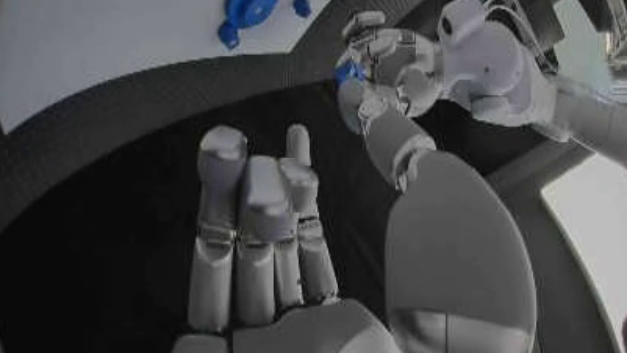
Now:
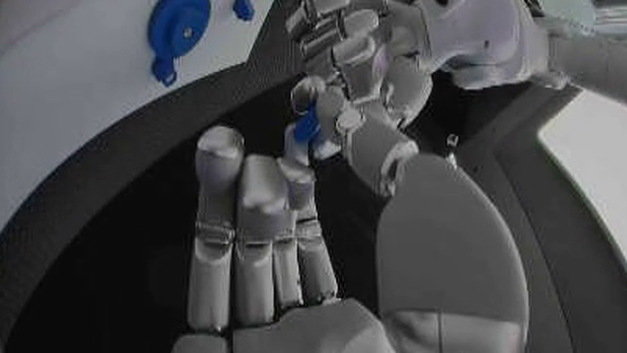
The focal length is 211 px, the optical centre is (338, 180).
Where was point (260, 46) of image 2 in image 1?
[304, 44]
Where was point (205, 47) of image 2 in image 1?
[265, 28]
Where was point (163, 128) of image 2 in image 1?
[208, 88]
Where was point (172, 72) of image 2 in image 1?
[236, 39]
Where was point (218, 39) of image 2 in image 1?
[274, 26]
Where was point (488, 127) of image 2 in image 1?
[496, 175]
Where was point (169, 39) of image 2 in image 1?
[243, 11]
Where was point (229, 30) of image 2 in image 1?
[286, 20]
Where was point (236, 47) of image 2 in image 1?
[288, 37]
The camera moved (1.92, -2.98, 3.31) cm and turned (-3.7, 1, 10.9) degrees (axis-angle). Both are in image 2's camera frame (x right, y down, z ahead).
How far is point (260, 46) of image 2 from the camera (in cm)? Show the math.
Match in image 1: (304, 44)
Lens distortion: too large to triangulate
Depth by eye ≈ 30.9 cm
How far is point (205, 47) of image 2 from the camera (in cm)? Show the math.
Match in image 1: (265, 28)
Lens distortion: too large to triangulate
Depth by eye ≈ 19.2 cm
